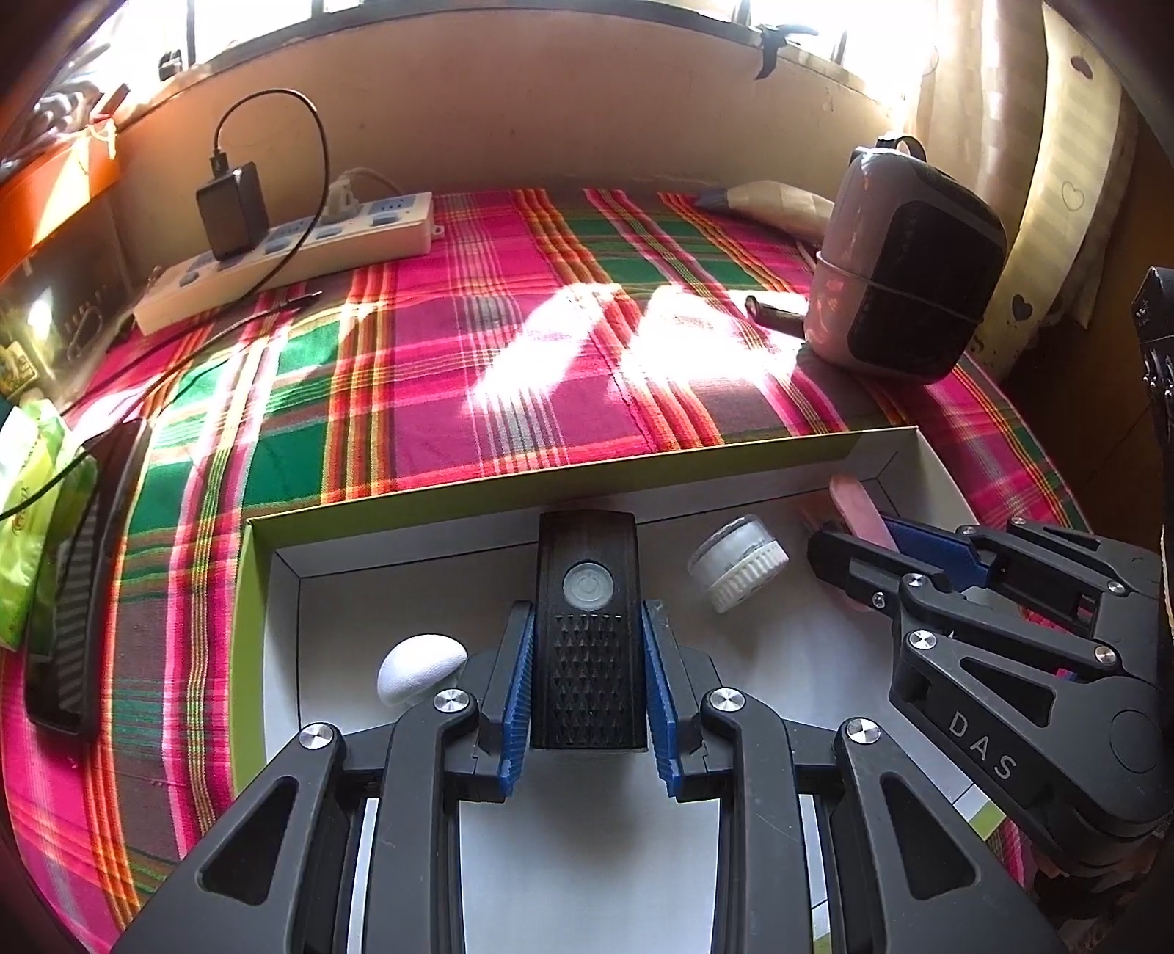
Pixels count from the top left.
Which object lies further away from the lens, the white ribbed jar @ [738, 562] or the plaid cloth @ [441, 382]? the plaid cloth
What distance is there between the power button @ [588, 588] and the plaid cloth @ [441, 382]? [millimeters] roughly 118 millimeters
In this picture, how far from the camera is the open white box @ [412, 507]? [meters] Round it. roughly 0.11 meters
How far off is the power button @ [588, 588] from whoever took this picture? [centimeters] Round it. roughly 11 centimeters
